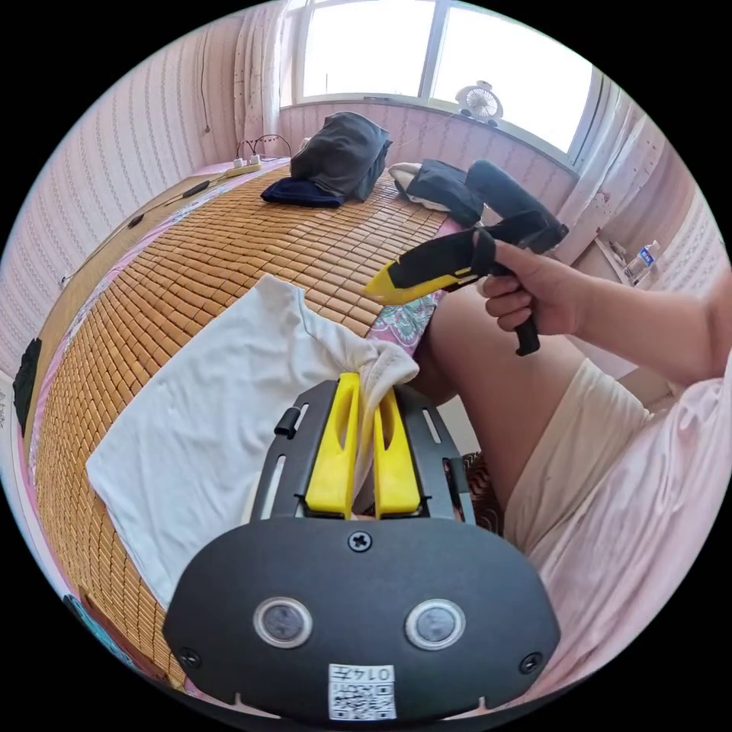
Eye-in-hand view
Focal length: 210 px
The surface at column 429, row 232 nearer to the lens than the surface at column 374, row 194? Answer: yes
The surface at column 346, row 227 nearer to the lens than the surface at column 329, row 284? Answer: no
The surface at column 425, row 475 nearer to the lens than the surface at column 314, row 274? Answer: yes
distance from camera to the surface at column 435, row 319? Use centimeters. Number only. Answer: 30.4
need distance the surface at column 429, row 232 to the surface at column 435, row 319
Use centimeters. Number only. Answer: 25.4
